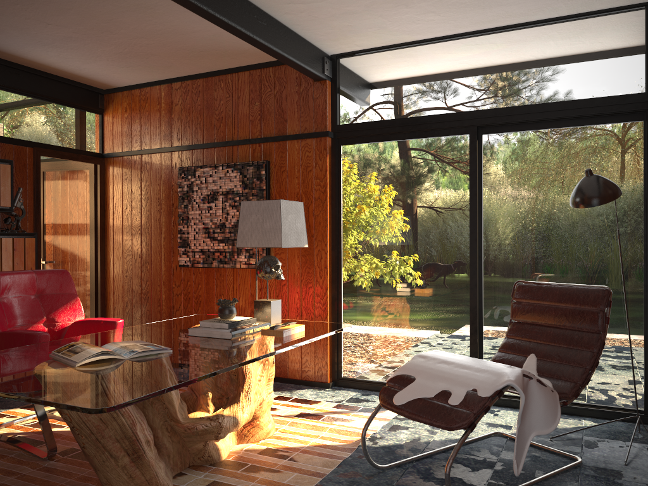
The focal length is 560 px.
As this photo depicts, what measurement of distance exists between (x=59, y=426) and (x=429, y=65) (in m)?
3.42

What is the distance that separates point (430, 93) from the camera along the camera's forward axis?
159 inches

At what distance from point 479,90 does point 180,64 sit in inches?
93.8

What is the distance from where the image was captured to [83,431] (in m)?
2.21

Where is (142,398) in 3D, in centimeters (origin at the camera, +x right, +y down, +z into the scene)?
(-58, 49, 179)

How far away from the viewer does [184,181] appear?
15.9ft

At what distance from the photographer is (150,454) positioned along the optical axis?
7.88 feet

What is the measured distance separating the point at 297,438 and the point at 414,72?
2.65 meters

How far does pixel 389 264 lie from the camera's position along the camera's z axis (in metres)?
4.18

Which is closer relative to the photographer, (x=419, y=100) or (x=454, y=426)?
(x=454, y=426)

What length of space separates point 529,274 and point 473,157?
888 mm

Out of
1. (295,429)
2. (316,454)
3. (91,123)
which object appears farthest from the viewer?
(91,123)

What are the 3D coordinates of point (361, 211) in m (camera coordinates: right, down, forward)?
(0.29, -0.24, 4.27)

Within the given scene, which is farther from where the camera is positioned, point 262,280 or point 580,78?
point 262,280

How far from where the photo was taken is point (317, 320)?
171 inches

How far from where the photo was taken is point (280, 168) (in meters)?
4.50

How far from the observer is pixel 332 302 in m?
4.36

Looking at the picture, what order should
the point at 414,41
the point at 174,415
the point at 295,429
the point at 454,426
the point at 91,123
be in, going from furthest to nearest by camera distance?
the point at 91,123, the point at 414,41, the point at 295,429, the point at 174,415, the point at 454,426

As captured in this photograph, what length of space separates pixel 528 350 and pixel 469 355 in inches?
31.4

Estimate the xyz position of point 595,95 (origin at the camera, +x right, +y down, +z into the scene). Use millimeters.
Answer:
(1725, -938, 3561)

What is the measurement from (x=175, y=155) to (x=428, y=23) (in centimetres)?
245

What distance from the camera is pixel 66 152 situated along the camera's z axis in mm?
4966

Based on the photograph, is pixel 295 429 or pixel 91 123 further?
pixel 91 123
